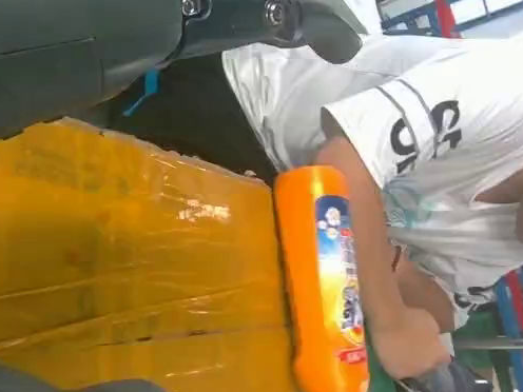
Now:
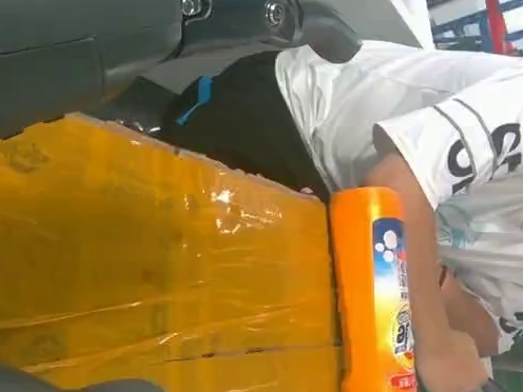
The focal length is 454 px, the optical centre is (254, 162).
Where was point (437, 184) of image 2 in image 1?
[381, 164]
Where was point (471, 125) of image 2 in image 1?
[413, 105]
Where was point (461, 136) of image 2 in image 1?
[402, 115]
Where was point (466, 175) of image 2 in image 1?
[409, 153]
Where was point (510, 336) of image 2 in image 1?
[465, 311]
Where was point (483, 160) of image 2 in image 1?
[425, 138]
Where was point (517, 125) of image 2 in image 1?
[455, 102]
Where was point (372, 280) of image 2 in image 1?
[317, 258]
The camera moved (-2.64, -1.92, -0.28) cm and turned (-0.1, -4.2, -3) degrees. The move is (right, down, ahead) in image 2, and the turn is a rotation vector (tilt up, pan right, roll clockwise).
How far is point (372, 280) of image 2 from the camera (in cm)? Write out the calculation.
Same point in image 1: (317, 258)
Lens distortion: small
Corrected for the turn = (317, 258) rotated by (0.1, 4.2, 3) degrees = (346, 262)
Disparity in x = 346 - 372 = -26 px
Pixels from centre = 346 - 254 = 92 px
Depth = (focal length * move right - pixels from centre * move ahead) / disparity = (454 * (-2.64) - 92 * (-0.28)) / (-26) = (-1198.56 - (-25.76)) / (-26) = -1172.8 / (-26) = 45.1 cm
